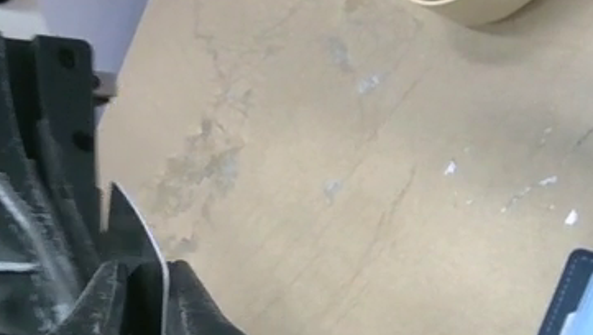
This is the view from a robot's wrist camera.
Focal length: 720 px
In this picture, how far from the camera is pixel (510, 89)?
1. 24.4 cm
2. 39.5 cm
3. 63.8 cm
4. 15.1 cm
2.

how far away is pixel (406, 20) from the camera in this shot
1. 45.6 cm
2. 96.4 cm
1.

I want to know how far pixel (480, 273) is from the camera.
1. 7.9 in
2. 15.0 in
2.

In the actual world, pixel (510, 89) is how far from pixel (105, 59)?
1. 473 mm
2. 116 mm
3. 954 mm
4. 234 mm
1.

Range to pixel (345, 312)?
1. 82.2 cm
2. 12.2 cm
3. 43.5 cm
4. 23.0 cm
3.

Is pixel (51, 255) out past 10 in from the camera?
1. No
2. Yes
1.

